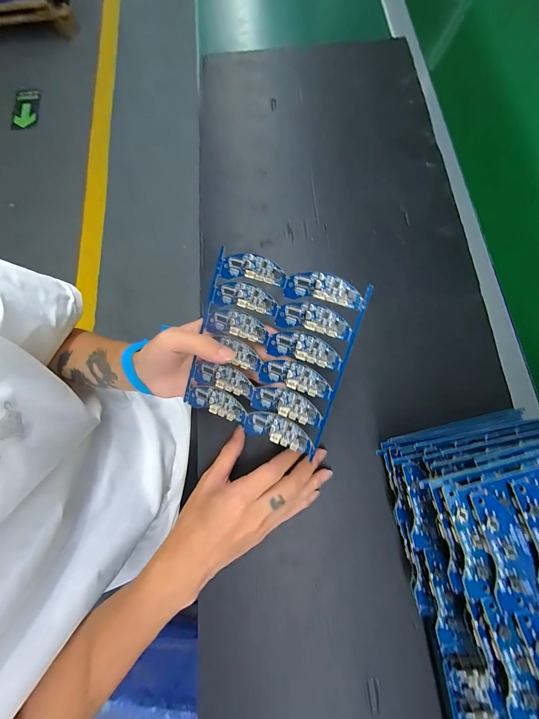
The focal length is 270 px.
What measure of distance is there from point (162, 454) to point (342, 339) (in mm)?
350

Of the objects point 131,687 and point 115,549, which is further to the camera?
point 131,687

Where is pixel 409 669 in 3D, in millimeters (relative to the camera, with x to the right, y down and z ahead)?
(169, 362, 359)

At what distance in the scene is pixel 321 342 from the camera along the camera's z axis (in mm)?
226

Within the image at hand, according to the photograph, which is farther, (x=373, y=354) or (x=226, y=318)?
(x=373, y=354)

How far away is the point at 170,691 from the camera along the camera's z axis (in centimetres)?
72.5

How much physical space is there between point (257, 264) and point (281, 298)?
0.037 meters

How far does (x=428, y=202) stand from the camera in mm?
384

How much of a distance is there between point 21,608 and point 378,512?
0.457 m

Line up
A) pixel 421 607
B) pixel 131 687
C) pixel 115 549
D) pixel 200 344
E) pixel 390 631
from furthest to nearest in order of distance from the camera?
pixel 131 687 → pixel 390 631 → pixel 115 549 → pixel 421 607 → pixel 200 344

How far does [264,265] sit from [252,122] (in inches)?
12.97

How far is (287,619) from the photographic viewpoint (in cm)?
45.0

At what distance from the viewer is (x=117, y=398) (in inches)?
17.29

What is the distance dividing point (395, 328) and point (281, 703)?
51.5 centimetres

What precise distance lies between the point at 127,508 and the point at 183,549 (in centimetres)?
14.6

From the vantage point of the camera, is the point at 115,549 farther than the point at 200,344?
Yes

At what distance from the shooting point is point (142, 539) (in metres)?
0.359

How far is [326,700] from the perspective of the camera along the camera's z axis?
1.190 feet

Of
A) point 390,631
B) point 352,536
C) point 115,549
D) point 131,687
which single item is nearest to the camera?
point 115,549

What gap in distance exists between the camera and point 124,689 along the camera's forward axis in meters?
0.761

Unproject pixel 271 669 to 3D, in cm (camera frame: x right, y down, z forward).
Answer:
(0.5, 40.8, 40.9)

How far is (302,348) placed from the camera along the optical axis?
0.757ft

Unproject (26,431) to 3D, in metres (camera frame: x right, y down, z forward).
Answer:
(-0.204, 0.056, 0.241)
